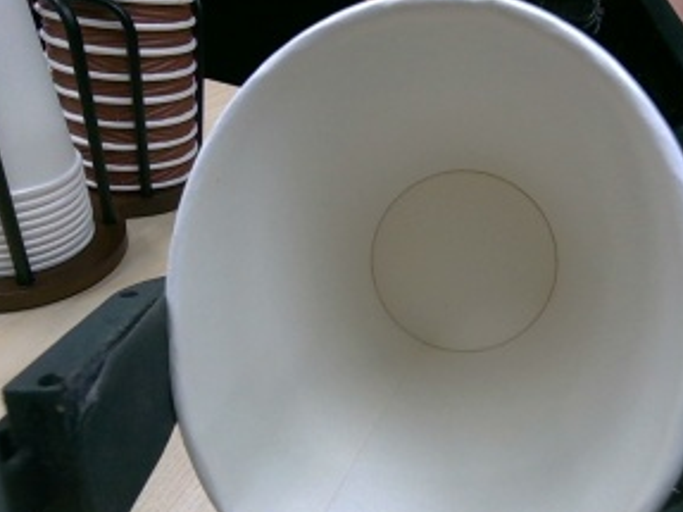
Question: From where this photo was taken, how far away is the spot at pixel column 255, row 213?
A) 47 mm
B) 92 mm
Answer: B

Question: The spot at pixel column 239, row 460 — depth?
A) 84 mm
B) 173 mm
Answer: A

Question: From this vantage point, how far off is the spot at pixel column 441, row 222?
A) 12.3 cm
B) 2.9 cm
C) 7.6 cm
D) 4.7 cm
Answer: A

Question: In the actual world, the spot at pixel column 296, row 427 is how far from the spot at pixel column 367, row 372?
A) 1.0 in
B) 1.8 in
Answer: A

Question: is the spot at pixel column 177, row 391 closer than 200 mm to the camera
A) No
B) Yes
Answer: B

